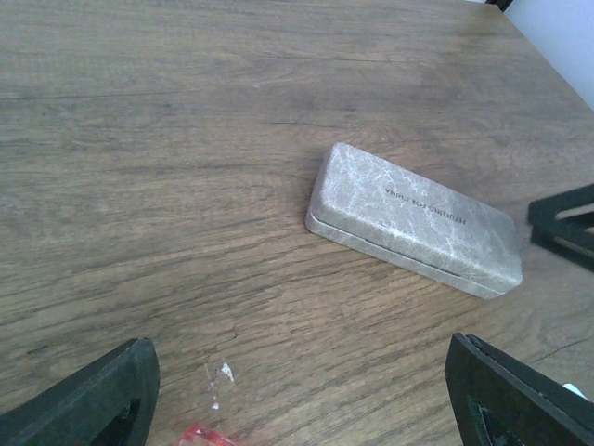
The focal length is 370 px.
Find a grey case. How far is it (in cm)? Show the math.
Location: (376, 208)
Endpoints: (315, 183), (520, 264)
Apparent size = sqrt((520 - 315)^2 + (264 - 183)^2) = 220 px
Physical size: about 16.2 cm
Depth = focal length * physical size / apparent size = 370 * 16.2 / 220 = 27.2 cm
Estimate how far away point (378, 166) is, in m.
0.270
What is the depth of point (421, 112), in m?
0.389
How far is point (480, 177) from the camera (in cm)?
36.4
